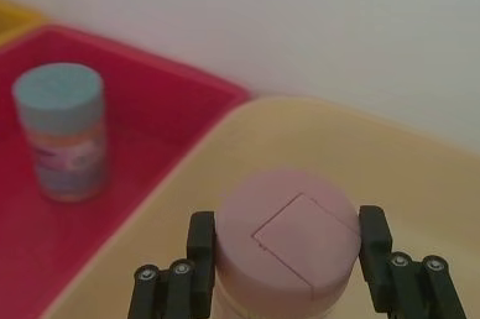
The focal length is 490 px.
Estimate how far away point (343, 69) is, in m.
0.304
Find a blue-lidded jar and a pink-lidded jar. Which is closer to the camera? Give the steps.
Blue-lidded jar: at (61, 130), depth ~ 27.5 cm
Pink-lidded jar: at (285, 238), depth ~ 16.2 cm
Depths: 16.2 < 27.5
Closer to the camera: pink-lidded jar
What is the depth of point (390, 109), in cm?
30.5
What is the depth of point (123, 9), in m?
0.350
